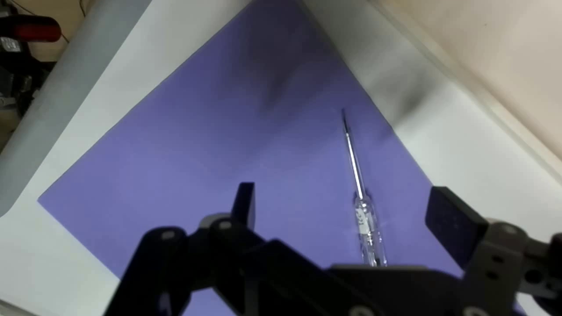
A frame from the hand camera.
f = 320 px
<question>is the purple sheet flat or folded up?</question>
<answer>It's lying flat.</answer>
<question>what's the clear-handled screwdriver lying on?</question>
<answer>the purple sheet</answer>
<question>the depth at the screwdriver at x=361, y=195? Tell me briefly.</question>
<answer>242mm.</answer>
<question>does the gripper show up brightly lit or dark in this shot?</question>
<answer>dark, almost a silhouette</answer>
